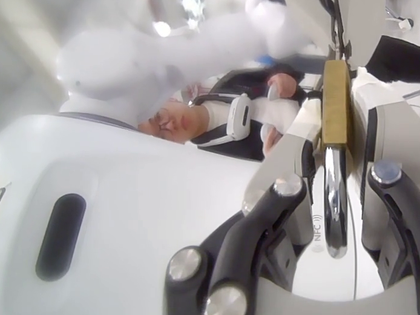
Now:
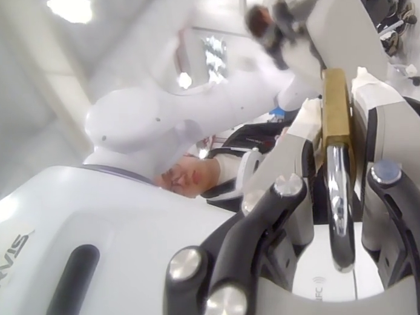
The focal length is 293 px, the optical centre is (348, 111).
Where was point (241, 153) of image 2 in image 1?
[229, 99]
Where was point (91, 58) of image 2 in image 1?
[60, 7]
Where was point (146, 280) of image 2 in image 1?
[138, 228]
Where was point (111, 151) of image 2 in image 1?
[88, 97]
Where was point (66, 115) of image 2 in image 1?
[42, 69]
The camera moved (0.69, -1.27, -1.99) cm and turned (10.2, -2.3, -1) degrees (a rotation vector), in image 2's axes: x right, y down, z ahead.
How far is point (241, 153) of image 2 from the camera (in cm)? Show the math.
In image 1: (229, 99)
Lens distortion: small
Without the rotation = (229, 99) rotated by (-10.2, 2.3, 1) degrees = (241, 149)
Parallax in y = 149 - 153 = -4 px, too small to triangulate
Depth by eye ~ 107.3 cm
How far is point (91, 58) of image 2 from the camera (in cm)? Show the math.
In image 1: (60, 7)
Lens distortion: too large to triangulate
Depth by eye ~ 370.0 cm
